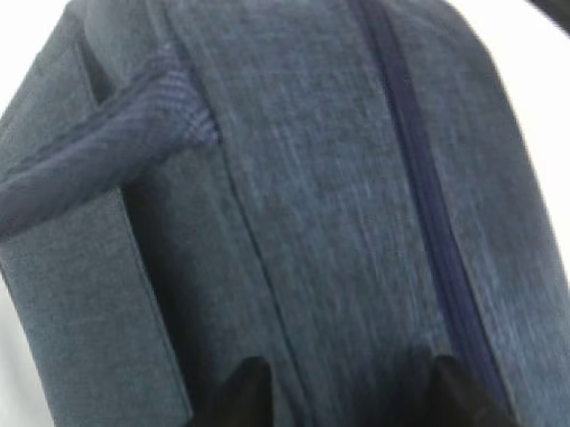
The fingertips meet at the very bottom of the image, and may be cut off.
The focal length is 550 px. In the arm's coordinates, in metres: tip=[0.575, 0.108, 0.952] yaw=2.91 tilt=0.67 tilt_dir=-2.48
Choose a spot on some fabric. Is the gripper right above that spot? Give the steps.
Fabric: pixel (276, 240)
Where the gripper would land: (353, 413)
Gap right in the picture ≈ -0.020 m
Gap up in the picture ≈ 0.036 m
Picture right, in the arm's axes = (cos(yaw), sin(yaw)) = (cos(2.91), sin(2.91)) = (-0.973, 0.230)
Picture up, in the arm's axes = (-sin(yaw), cos(yaw)) = (-0.230, -0.973)
Move = gap right × picture right + gap up × picture up = -0.020 × (-0.973, 0.230) + 0.036 × (-0.230, -0.973) = (0.011, -0.040) m
New position = tip + move = (0.575, 0.108) + (0.011, -0.040) = (0.586, 0.068) m
Length of the move = √(0.011² + (-0.040)²) = 0.041 m
Lined up (within 0.02 m)? 0.041 ≥ 0.02, so no
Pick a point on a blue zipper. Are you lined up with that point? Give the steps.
Blue zipper: pixel (463, 322)
Where the gripper would land: (353, 413)
Gap right in the picture ≈ 0.025 m
Gap up in the picture ≈ 0.020 m
Picture right, in the arm's axes = (cos(yaw), sin(yaw)) = (cos(2.91), sin(2.91)) = (-0.973, 0.230)
Picture up, in the arm's axes = (-sin(yaw), cos(yaw)) = (-0.230, -0.973)
Move = gap right × picture right + gap up × picture up = 0.025 × (-0.973, 0.230) + 0.020 × (-0.230, -0.973) = (-0.029, -0.014) m
New position = tip + move = (0.575, 0.108) + (-0.029, -0.014) = (0.546, 0.094) m
Length of the move = √((-0.029)² + (-0.014)²) = 0.032 m
Lined up (within 0.02 m)? 0.032 ≥ 0.02, so no
